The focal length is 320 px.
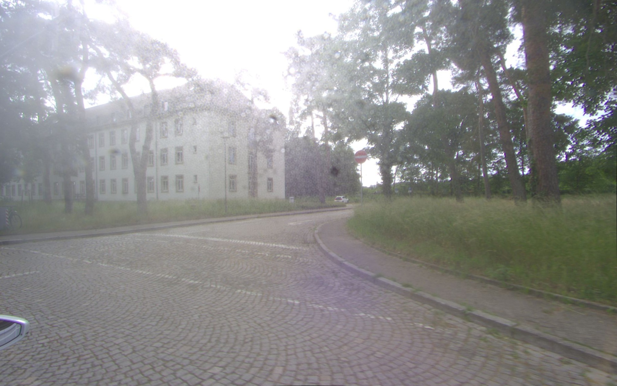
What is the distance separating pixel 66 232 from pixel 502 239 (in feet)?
51.7

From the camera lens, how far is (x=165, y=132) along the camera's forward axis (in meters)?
42.4

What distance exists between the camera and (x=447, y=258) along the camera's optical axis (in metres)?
6.35

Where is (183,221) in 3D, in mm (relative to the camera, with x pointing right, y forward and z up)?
(-7338, 18469, -1245)

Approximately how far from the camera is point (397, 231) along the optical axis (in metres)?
8.63

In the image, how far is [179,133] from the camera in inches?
1656

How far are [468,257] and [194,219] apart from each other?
16.6 metres

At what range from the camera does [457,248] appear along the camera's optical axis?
21.4 ft

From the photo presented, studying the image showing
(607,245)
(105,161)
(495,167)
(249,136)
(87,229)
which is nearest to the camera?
(607,245)

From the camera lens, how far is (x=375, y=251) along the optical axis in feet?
27.7

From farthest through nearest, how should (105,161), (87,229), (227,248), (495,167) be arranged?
1. (495,167)
2. (105,161)
3. (87,229)
4. (227,248)

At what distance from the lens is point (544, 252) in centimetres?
524

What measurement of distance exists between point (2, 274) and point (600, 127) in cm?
1962

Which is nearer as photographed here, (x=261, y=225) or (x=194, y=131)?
(x=261, y=225)

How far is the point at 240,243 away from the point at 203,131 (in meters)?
31.7

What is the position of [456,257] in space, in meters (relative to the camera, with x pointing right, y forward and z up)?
(2.88, 6.16, -1.10)

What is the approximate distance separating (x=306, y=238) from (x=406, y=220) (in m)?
4.87

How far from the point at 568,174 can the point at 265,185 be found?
7847cm

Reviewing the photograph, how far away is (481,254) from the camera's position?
601 cm

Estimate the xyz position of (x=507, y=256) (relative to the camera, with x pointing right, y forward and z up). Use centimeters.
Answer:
(354, 563, -98)

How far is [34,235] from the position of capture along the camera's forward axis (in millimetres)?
12467

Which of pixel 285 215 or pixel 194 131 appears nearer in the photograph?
pixel 285 215

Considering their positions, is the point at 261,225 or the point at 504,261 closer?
the point at 504,261
